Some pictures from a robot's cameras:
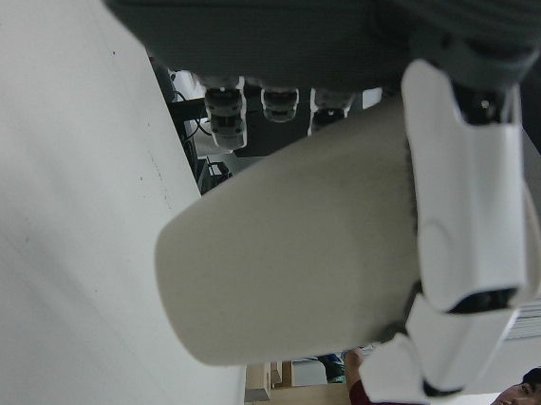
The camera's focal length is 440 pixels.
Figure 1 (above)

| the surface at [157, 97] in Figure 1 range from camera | 660 millimeters |
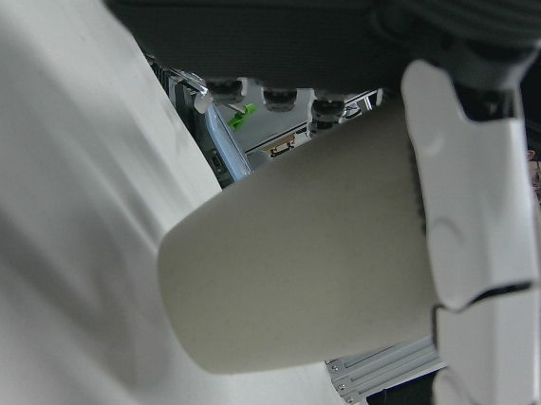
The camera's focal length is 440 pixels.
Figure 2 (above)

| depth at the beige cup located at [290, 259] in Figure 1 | 112 millimeters |
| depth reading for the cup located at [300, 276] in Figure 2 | 109 millimeters |
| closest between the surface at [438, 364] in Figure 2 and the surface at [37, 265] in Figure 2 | the surface at [37, 265] in Figure 2 |
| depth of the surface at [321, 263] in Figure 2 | 106 millimeters |
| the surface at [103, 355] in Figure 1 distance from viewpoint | 440 millimeters |
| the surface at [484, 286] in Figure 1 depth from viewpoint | 75 millimeters |
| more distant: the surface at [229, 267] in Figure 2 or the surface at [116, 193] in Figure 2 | the surface at [116, 193] in Figure 2 |
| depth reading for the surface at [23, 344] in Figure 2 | 104 millimeters |
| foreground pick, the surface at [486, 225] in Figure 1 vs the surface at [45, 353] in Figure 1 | the surface at [486, 225] in Figure 1 |
